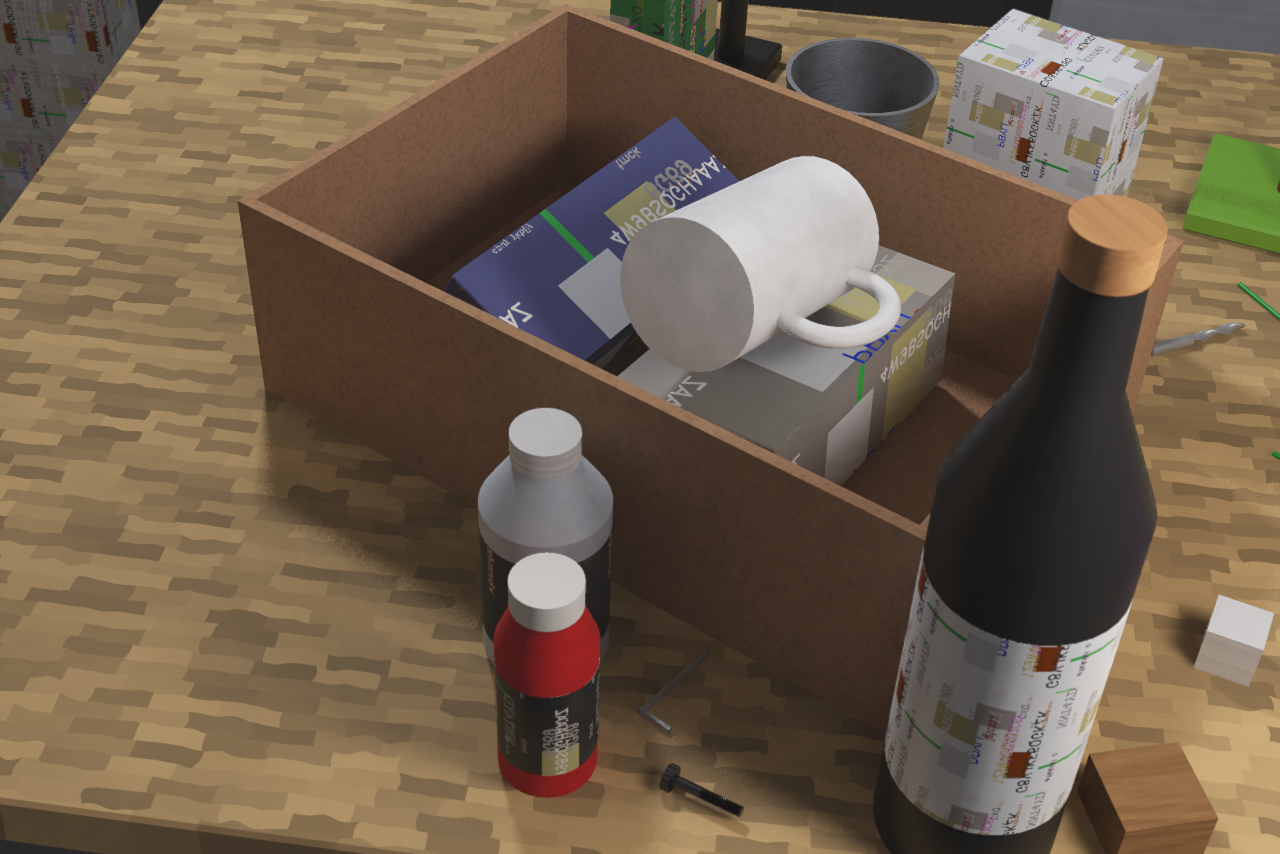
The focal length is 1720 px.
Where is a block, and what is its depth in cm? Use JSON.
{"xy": [1146, 801], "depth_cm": 70.1}
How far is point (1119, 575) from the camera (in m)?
0.58
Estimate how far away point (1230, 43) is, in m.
2.50
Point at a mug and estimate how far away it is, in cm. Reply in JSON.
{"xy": [756, 267], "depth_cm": 75.2}
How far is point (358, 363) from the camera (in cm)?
84.9
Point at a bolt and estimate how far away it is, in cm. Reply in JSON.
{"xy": [696, 790], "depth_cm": 72.0}
